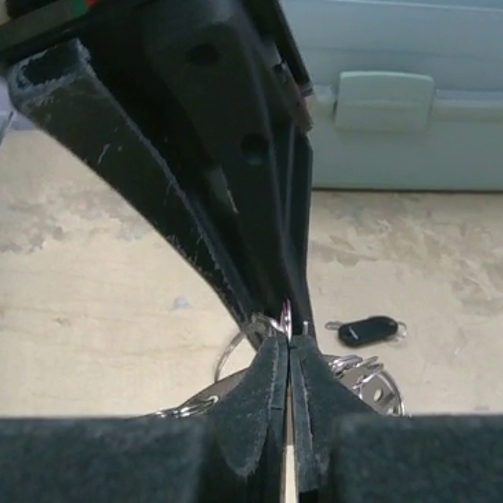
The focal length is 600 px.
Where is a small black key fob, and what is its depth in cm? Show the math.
Location: (364, 331)
Opposite edges: (337, 336), (401, 326)
Apparent span = √((401 - 337)² + (336 - 326)²) = 65 px
True span ≈ 5.2 cm
Distance from the camera = focal length × true span / apparent span = 600 × 5.2 / 65 = 48.0 cm
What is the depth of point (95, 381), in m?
0.399
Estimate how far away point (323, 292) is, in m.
0.495
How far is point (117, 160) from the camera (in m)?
0.153
